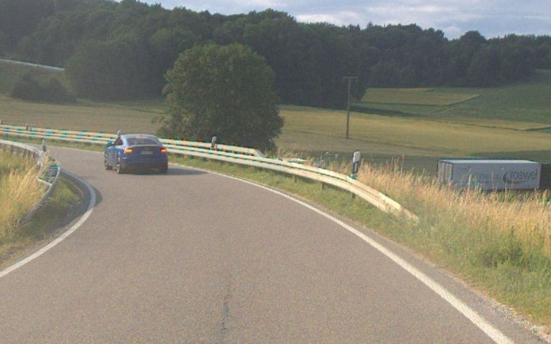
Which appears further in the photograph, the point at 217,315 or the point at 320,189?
the point at 320,189

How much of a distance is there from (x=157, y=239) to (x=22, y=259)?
3.10 m

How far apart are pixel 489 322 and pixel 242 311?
224 centimetres

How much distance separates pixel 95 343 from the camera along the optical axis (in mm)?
8869

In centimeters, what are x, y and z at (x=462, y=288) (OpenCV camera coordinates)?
(195, 115, 1198)

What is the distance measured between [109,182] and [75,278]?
23.2 m

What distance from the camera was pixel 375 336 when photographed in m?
9.06

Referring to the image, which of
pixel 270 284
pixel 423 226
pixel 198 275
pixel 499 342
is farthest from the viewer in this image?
pixel 423 226

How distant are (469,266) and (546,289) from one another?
240cm

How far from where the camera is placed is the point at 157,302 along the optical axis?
1120 cm

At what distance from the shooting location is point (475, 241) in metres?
14.2

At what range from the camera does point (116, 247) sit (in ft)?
56.2

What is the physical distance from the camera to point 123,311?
10672 mm

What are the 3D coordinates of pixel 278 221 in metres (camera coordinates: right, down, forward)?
(0.05, 0.88, 21.76)

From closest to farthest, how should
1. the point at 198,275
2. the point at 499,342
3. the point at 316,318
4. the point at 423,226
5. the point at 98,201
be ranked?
the point at 499,342 → the point at 316,318 → the point at 198,275 → the point at 423,226 → the point at 98,201

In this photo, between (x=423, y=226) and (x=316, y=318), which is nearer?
(x=316, y=318)

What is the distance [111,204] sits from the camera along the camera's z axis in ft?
89.1

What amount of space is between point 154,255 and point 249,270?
8.48 feet

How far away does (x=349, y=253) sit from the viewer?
15.6 m

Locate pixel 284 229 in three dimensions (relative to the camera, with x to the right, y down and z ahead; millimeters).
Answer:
(161, 935, 19628)

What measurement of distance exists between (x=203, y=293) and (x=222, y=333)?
2580mm

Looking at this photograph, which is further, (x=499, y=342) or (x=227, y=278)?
(x=227, y=278)

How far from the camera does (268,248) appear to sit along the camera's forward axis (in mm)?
16692
